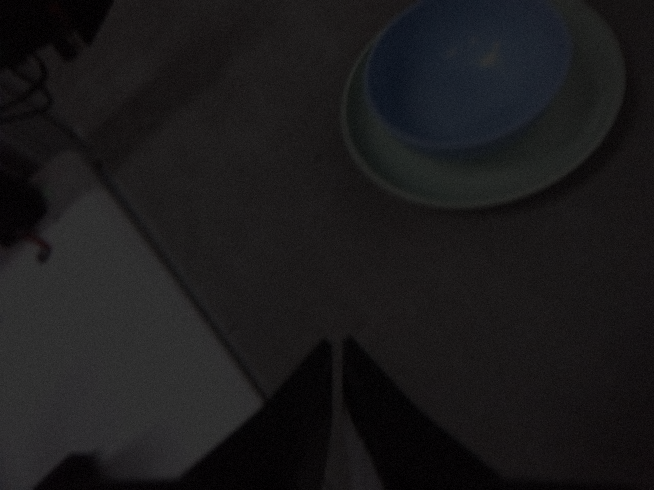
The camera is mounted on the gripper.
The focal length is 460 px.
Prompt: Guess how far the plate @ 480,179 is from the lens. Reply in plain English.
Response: 0.335 m.

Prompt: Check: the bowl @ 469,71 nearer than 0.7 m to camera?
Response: yes

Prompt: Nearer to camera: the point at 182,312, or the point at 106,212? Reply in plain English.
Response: The point at 182,312 is nearer the lens.

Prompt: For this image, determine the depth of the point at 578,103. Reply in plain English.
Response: I'd say 0.332 m.

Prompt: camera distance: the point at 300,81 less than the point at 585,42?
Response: no

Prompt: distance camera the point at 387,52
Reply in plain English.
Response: Maybe 0.349 m.

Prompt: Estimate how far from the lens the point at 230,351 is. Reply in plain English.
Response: Its depth is about 0.353 m.

